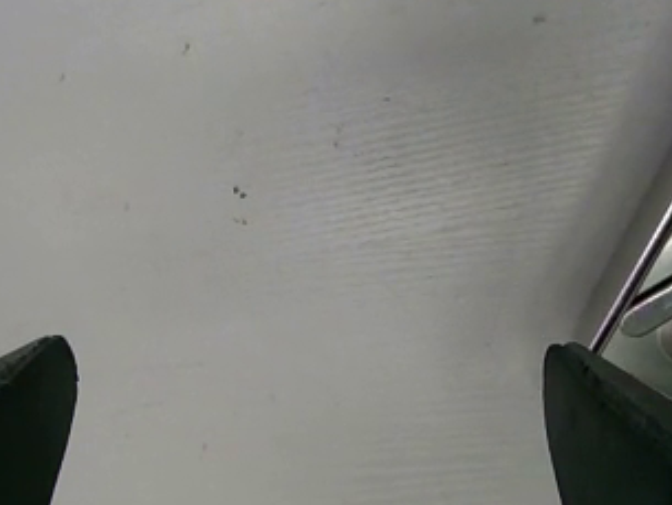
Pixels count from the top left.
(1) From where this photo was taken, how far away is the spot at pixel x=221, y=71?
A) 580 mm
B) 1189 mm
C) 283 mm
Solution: C
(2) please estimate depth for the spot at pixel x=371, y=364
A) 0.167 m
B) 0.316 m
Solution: B
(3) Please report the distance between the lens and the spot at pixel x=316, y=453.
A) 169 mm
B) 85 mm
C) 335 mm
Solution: C
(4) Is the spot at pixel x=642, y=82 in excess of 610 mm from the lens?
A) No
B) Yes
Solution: A
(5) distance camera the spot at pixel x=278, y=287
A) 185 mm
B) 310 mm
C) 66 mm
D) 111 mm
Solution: B
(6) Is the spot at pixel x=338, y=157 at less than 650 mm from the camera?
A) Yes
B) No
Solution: A
